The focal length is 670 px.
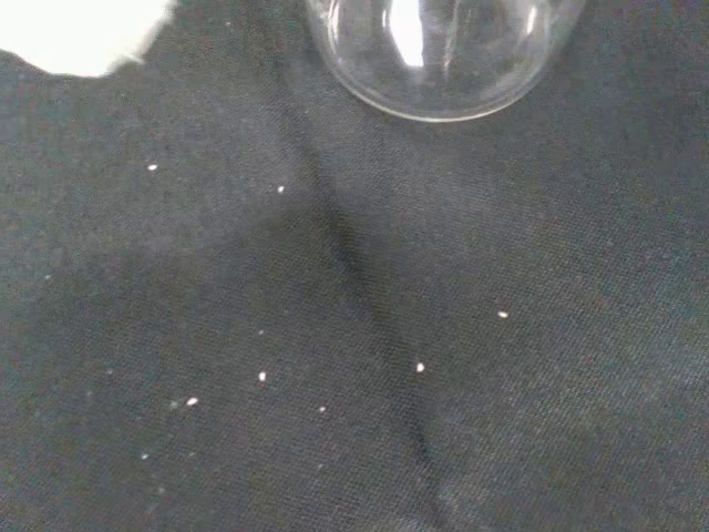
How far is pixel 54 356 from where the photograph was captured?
139 mm

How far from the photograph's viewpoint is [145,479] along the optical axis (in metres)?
0.131

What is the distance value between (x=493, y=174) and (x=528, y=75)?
29 mm

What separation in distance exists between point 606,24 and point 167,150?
0.373ft

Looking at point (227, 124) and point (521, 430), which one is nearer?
point (521, 430)

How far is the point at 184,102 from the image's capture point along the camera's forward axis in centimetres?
16.2

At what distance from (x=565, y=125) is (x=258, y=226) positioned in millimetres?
77

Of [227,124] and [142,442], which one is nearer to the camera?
[142,442]

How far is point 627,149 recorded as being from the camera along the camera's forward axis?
0.161 metres

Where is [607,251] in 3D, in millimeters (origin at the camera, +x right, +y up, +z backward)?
(55, 4, -151)

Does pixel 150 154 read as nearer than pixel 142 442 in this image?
No

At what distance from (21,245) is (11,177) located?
17 millimetres

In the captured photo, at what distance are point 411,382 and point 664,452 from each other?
0.169 ft

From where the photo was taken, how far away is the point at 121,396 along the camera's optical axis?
136 mm

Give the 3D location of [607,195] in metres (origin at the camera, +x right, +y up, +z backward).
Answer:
(0.057, 0.016, -0.156)

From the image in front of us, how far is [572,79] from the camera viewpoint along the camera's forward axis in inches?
6.60

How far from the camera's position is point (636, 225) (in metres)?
0.154

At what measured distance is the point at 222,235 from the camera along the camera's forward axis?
5.90 inches

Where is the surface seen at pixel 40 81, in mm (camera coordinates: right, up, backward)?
(-75, 44, -163)

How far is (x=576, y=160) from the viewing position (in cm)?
15.9

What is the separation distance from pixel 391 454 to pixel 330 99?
84 millimetres
